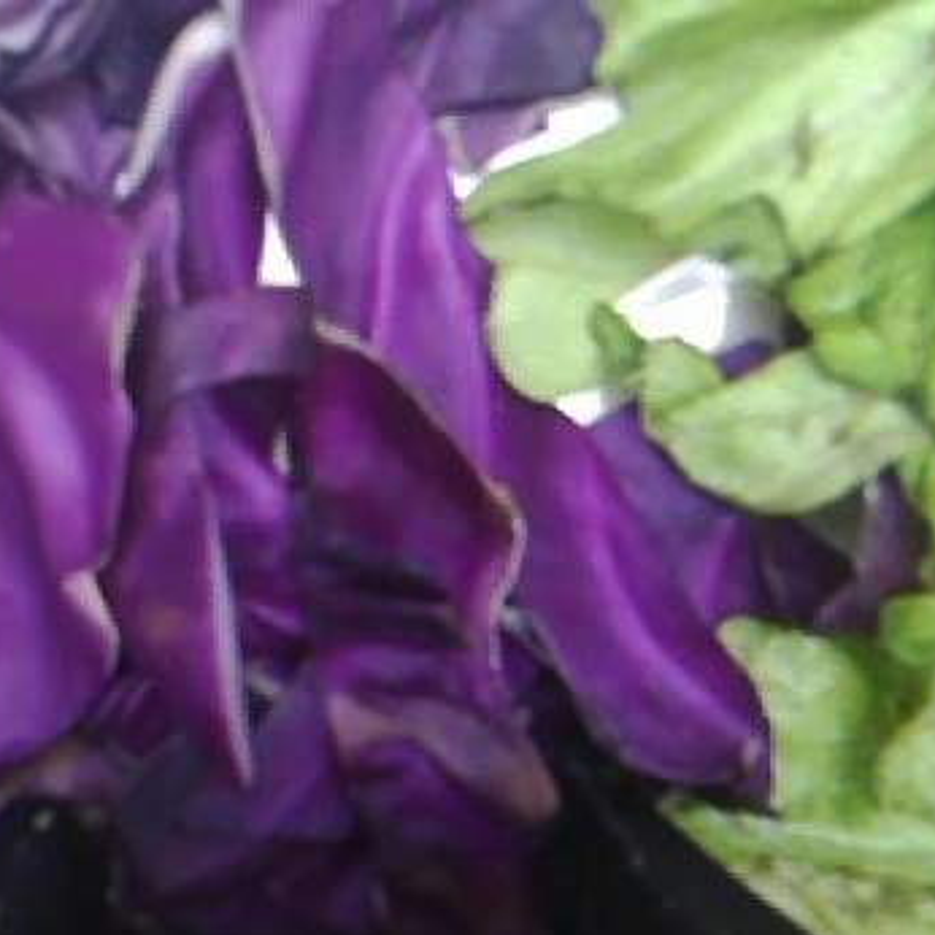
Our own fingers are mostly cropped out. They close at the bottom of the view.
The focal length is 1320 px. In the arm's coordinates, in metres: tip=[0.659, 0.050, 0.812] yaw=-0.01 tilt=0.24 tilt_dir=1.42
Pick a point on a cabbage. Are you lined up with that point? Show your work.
Cabbage: at (233, 674)
Spot straight below the gripper: (330, 892)
Error right in the picture ≈ -0.009 m
Error up in the picture ≈ 0.022 m
Picture right, in the arm's axes = (cos(yaw), sin(yaw)) = (cos(-0.01), sin(-0.01)) = (1.000, -0.010)
Picture up, in the arm's axes = (-sin(yaw), cos(yaw)) = (0.010, 1.000)
Move = error right × picture right + error up × picture up = -0.009 × (1.000, -0.010) + 0.022 × (0.010, 1.000) = (-0.009, 0.022) m
New position = tip + move = (0.659, 0.050) + (-0.009, 0.022) = (0.650, 0.072) m
Distance to move = √((-0.009)² + 0.022²) = 0.024 m
Lined up (within 0.02 m)? 0.024 ≥ 0.02, so no
